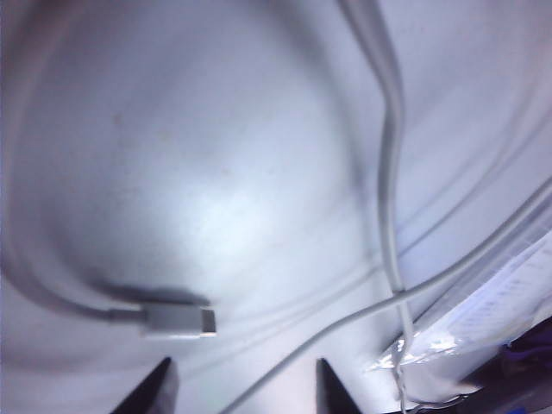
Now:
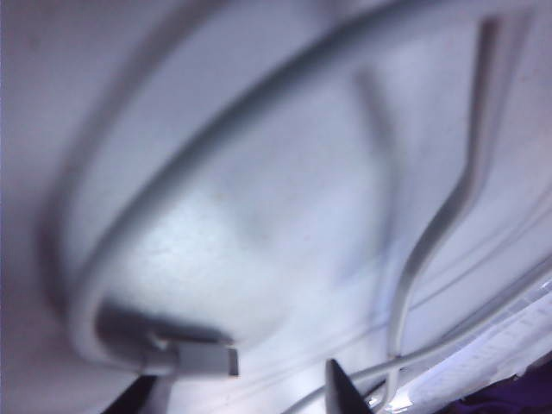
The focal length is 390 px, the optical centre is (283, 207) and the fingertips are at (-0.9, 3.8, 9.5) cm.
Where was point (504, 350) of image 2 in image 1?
[532, 284]
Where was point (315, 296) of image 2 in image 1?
[295, 235]
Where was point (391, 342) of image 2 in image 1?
[392, 280]
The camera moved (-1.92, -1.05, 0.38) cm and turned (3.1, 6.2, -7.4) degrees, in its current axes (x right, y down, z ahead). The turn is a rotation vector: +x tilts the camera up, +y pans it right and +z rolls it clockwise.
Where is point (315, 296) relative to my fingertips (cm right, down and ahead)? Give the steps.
Match in image 1: (295, 235)
Lens distortion: small
Corrected for the turn = (295, 235) rotated by (-3.1, -6.2, 7.4) degrees = (248, 255)
Parallax in x = 248 - 315 = -67 px
Pixels from centre = 248 - 283 = -35 px
Depth = (focal length * move right - pixels from centre * move ahead) / parallax = (390 * (-1.92) - (-35) * 0.38) / (-67) = (-748.8 - (-13.3)) / (-67) = -735.5 / (-67) = 11.0 cm
Right of the camera = (x - centre x) * depth / focal length = (315 - 283) * 11.0 / 390 = 0.9 cm
Down from the camera = (y - centre y) * depth / focal length = (296 - 207) * 11.0 / 390 = 2.5 cm
From the fingertips = (right, down, depth) - fingertips = (0.9, 2.5, 11.0) - (-0.9, 3.8, 9.5) = (1.8, -1.3, 1.5) cm
If I closed now, would that point be between the fingertips? no
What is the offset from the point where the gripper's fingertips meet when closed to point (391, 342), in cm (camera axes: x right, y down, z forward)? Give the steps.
Match in image 1: (392, 280)
Lens distortion: small
Corrected for the turn = (392, 280) rotated by (-3.1, -6.2, 7.4) degrees = (337, 311)
Parallax in x = 337 - 391 = -54 px
Pixels from centre = 337 - 283 = 54 px
Depth = (focal length * move right - pixels from centre * move ahead) / parallax = (390 * (-1.92) - 54 * 0.38) / (-54) = (-748.8 - 20.52) / (-54) = -769.32 / (-54) = 14.2 cm
Right of the camera = (x - centre x) * depth / focal length = (391 - 283) * 14.2 / 390 = 3.9 cm
Down from the camera = (y - centre y) * depth / focal length = (342 - 207) * 14.2 / 390 = 4.9 cm
From the fingertips = (right, down, depth) - fingertips = (3.9, 4.9, 14.2) - (-0.9, 3.8, 9.5) = (4.8, 1.1, 4.7) cm
If I closed now, would that point be between the fingertips? no
